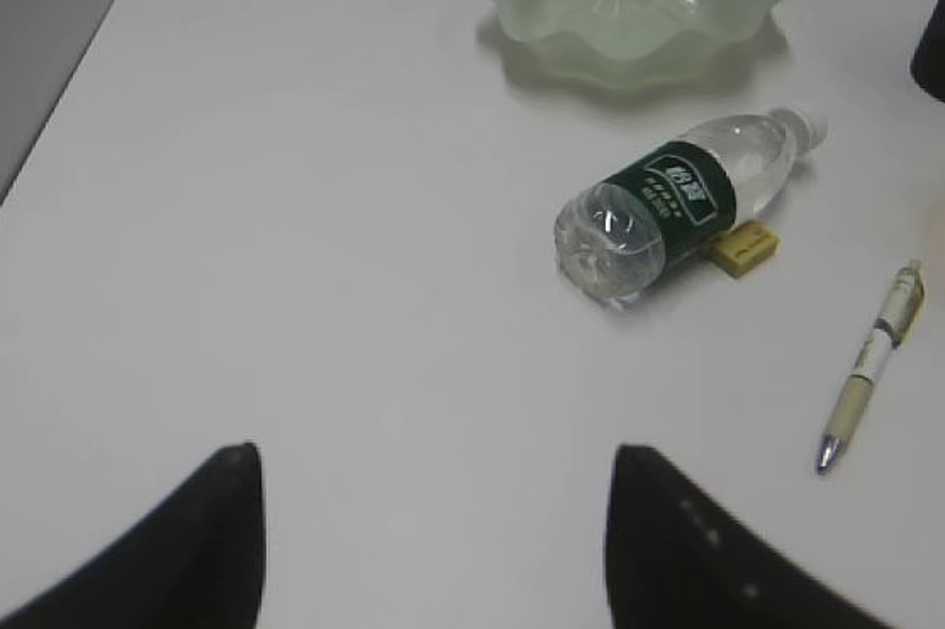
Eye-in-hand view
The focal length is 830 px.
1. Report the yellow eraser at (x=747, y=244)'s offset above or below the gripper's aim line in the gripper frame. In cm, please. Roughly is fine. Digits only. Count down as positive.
7
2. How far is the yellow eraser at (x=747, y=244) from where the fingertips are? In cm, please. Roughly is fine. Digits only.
38
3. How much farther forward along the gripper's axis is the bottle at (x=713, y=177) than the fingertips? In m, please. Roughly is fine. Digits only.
0.32
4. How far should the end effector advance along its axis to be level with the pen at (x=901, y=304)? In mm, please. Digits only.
293
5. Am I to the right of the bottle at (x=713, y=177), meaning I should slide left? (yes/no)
No.
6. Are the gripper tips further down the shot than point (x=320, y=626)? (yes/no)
No.
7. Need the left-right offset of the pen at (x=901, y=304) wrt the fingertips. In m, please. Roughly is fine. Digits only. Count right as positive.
0.24
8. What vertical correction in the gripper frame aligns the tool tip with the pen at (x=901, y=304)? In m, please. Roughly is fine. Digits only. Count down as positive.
0.09
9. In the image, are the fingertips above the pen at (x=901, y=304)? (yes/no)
No.
